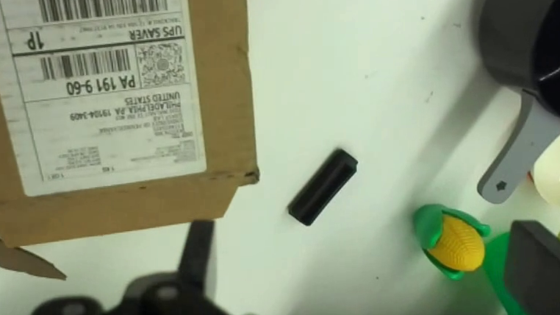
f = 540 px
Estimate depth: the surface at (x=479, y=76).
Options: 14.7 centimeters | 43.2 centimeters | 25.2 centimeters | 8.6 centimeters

43.2 centimeters

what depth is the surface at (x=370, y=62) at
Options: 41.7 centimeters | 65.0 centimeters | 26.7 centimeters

41.7 centimeters

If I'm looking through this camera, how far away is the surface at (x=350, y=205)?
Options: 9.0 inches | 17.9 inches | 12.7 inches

17.9 inches

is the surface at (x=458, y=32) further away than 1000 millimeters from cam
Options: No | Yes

No

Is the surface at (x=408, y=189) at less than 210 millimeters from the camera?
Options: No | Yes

No

